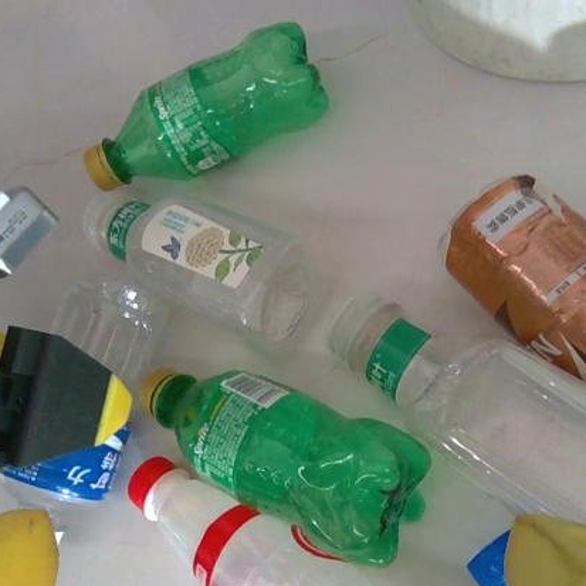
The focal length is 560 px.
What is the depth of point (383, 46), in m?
0.36
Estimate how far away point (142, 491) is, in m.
0.29
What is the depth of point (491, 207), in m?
0.24
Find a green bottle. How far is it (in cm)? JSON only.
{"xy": [199, 119], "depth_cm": 33.0}
